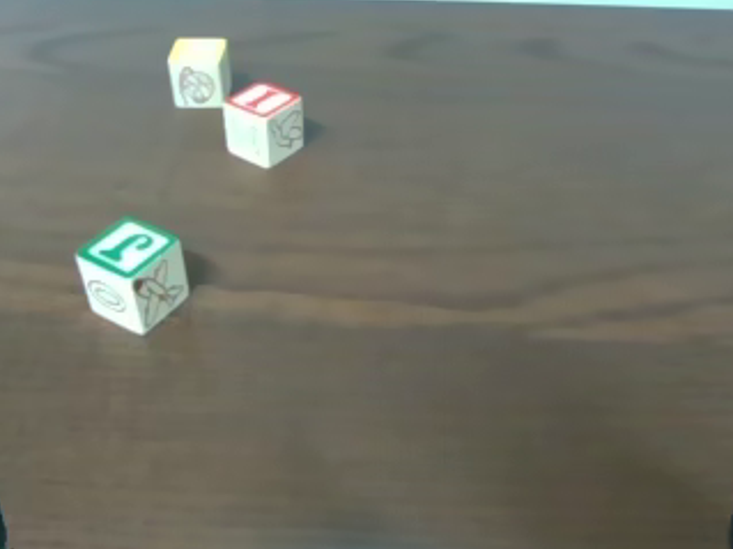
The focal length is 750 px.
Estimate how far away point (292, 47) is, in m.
0.496
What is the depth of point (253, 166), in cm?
38.9
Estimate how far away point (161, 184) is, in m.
0.375
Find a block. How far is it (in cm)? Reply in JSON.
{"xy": [129, 258], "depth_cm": 28.5}
